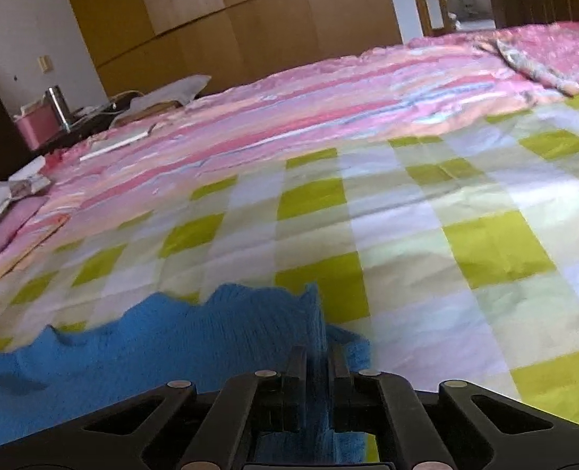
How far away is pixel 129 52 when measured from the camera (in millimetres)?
1983

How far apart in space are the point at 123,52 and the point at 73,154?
123.5cm

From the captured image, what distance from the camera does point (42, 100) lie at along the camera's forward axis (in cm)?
129.2

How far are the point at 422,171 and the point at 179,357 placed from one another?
0.244 m

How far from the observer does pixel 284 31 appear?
1.919 meters

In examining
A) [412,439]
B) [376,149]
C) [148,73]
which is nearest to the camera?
[412,439]

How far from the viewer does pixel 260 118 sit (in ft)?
2.146

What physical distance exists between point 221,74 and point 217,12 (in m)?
0.359

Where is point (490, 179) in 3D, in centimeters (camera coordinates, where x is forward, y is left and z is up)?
(27.4, -15.2, 4.5)

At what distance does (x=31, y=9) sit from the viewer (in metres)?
1.471

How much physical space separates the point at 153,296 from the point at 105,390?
93mm

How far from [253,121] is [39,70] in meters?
1.599

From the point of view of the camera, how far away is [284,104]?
0.684 metres

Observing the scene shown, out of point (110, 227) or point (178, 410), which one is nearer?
point (178, 410)

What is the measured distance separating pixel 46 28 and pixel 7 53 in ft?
1.293

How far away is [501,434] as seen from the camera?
5.8 cm

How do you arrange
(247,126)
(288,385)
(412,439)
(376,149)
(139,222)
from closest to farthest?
1. (412,439)
2. (288,385)
3. (376,149)
4. (139,222)
5. (247,126)

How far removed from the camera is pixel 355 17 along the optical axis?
1870 millimetres

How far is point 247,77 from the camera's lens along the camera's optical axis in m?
2.061

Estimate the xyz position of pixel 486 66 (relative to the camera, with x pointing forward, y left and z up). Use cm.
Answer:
(57.9, -33.3, 29.8)

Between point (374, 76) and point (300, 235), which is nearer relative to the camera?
point (300, 235)

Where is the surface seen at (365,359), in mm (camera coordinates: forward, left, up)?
(174, -35, -57)

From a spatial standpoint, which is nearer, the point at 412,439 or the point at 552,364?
the point at 412,439
